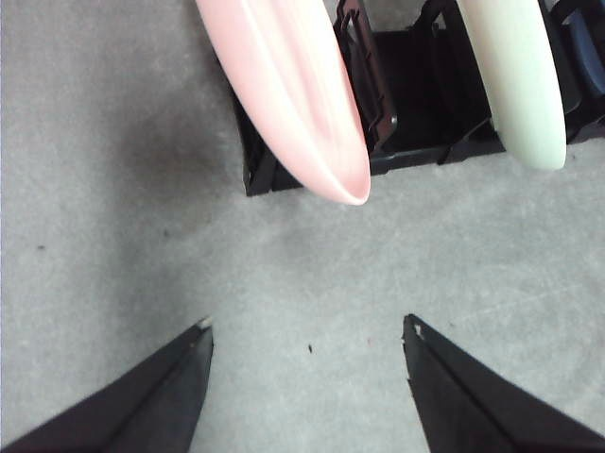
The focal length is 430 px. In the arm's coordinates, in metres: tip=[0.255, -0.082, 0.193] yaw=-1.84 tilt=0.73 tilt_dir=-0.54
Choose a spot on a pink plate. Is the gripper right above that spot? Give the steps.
Pink plate: at (285, 94)
Going straight down, the gripper lands at: (251, 359)
Offset right in the picture ≈ -0.007 m, after correcting for the viewing angle (in raw pixels, the point is right of the landing spot)
Offset up in the picture ≈ 0.089 m
Picture right, in the arm's axes = (cos(yaw), sin(yaw)) = (cos(-1.84), sin(-1.84)) = (-0.266, -0.964)
Picture up, in the arm's axes = (-sin(yaw), cos(yaw)) = (0.964, -0.266)
Move = offset right × picture right + offset up × picture up = -0.007 × (-0.266, -0.964) + 0.089 × (0.964, -0.266) = (0.088, -0.017) m
Target = tip + move = (0.255, -0.082) + (0.088, -0.017) = (0.343, -0.099) m
Length of the move = √(0.088² + (-0.017)²) = 0.090 m
Lined up (within 0.02 m)? 0.090 ≥ 0.02, so no
